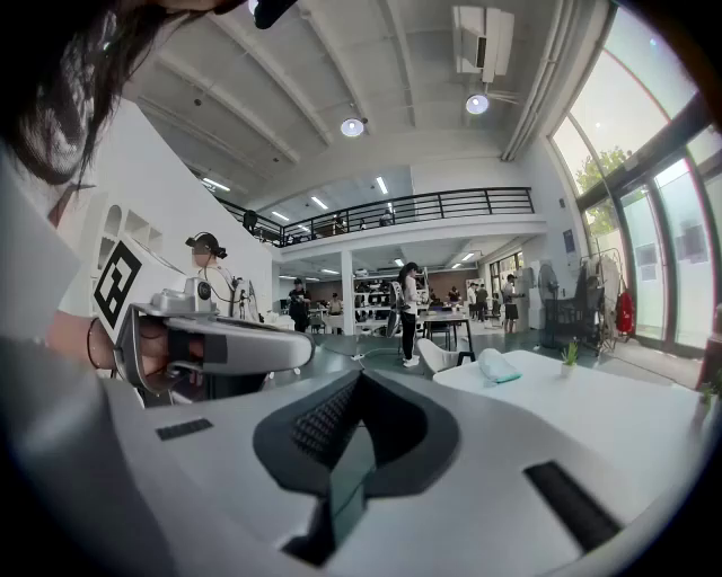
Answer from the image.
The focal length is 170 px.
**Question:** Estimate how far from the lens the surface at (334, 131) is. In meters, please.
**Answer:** 3.90

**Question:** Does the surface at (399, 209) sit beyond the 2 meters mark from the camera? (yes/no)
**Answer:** yes

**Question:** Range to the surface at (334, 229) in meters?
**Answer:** 4.96

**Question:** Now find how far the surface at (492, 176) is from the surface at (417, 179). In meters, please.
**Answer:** 2.04

